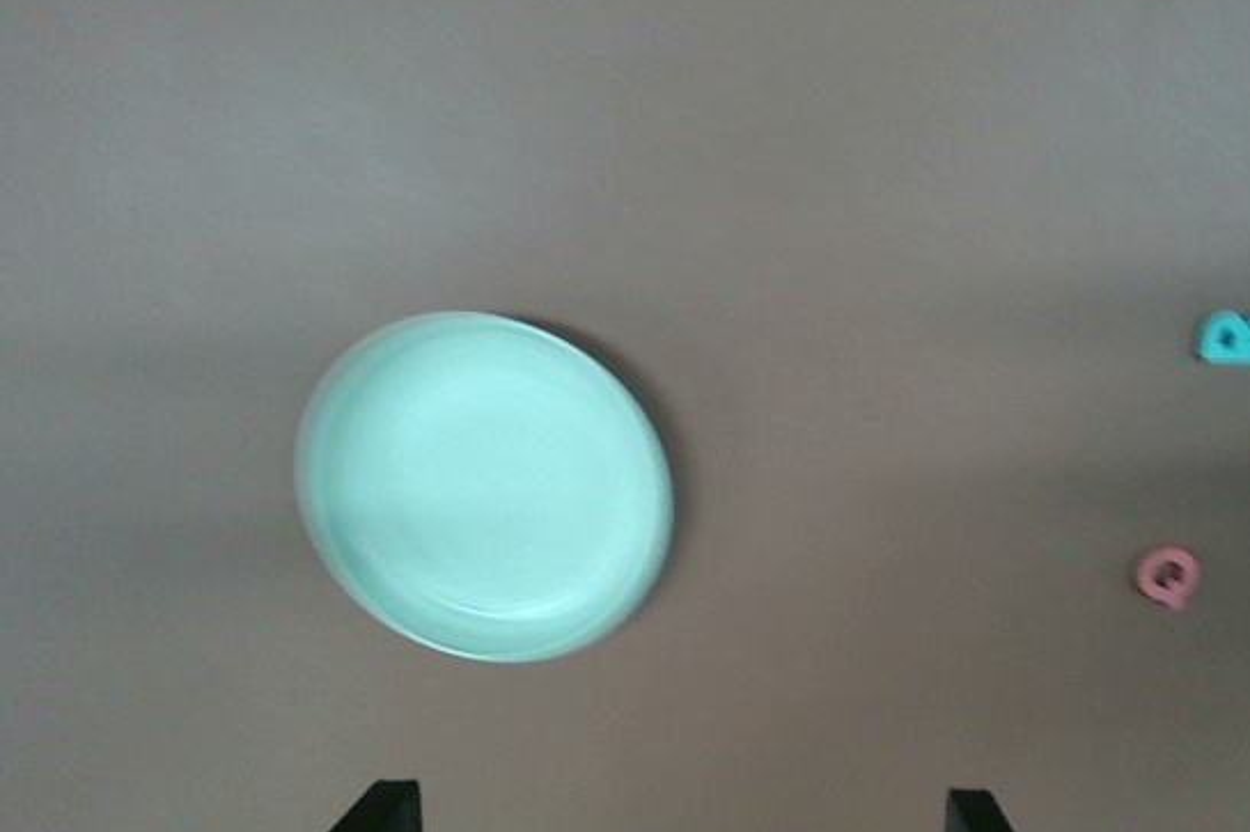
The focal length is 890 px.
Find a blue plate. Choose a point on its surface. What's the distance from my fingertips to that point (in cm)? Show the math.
Where the fingertips would meet: pixel (685, 831), depth ≈ 16.4 cm
Blue plate: pixel (487, 491), depth ≈ 50.7 cm
Ahead = object depth − fingertip depth = 50.7 − 16.4 = 34.3 cm
Right of the fingertips ≈ -13.4 cm
Down from the fingertips ≈ -6.5 cm
Distance = √(ahead² + right² + down²) = √(34.3² + (-13.4)² + (-6.5)²) = 37.4 cm
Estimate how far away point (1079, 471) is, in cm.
50.2
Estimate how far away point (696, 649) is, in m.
0.539
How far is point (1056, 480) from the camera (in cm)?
50.4
